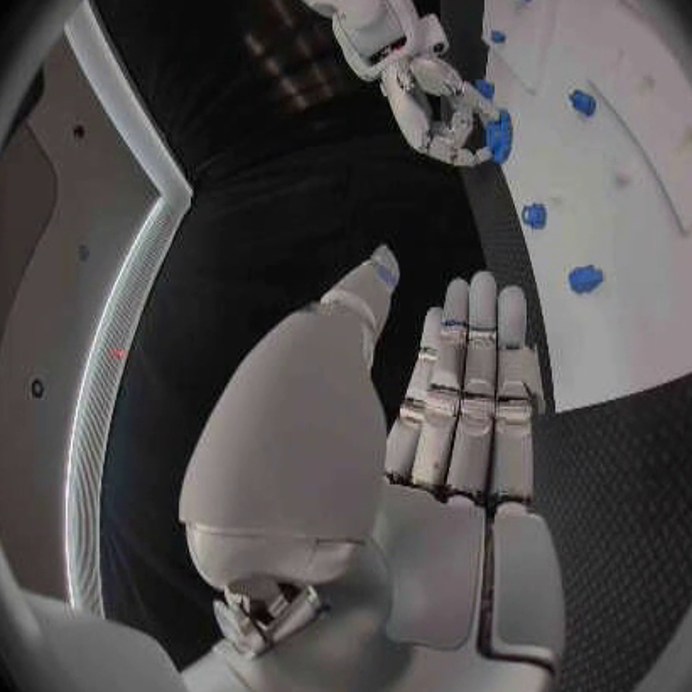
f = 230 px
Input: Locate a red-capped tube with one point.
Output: Not in this picture
Input: Checking: how far is the gear near (498, 134) from my camera right now?
Output: 203 millimeters
